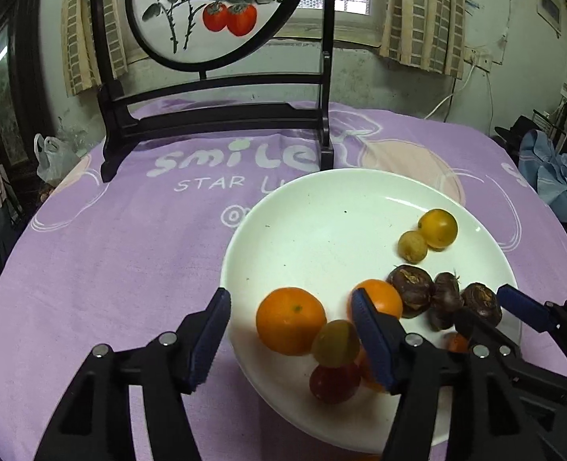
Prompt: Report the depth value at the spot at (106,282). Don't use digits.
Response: One hundred eighty-five millimetres

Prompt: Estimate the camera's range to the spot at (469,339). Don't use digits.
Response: One hundred millimetres

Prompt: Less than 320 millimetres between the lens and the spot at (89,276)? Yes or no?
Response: Yes

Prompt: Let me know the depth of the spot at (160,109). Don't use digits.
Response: Four hundred twenty-six millimetres

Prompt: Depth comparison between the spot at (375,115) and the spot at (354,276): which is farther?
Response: The spot at (375,115)

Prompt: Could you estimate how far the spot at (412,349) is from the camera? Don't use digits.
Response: Sixty-seven millimetres

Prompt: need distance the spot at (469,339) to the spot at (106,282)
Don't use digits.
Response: Two hundred eighty-nine millimetres

